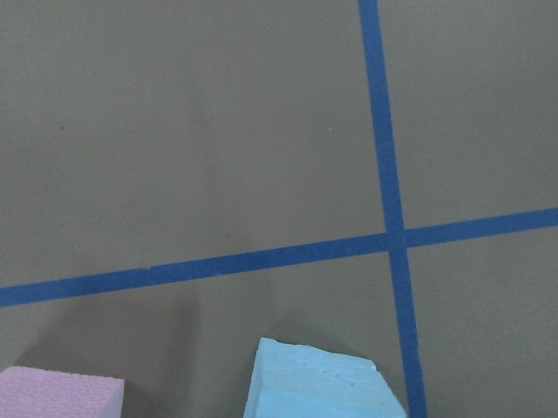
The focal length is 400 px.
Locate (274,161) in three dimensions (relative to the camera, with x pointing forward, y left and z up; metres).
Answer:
(0.212, 0.003, 0.026)

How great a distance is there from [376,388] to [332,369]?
0.075 ft

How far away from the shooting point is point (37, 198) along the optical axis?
0.680 feet

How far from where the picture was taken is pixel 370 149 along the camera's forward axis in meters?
0.215

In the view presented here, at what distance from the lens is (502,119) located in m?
0.218

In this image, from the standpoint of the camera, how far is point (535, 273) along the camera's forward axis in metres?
0.223

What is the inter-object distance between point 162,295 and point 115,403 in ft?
0.185

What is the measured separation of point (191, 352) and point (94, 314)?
2.13 inches

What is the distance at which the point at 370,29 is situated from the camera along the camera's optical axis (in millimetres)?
212

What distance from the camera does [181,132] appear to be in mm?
209

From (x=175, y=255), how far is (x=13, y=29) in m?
0.141

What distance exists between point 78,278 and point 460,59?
23.2 centimetres

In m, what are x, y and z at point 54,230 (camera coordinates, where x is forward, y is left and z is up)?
(0.208, 0.116, -0.010)

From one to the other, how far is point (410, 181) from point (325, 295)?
0.076 m

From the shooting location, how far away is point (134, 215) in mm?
210

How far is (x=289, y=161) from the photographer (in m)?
0.213

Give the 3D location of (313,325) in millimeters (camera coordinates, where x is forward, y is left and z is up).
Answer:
(217, -18, -62)

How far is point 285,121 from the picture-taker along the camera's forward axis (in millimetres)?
212
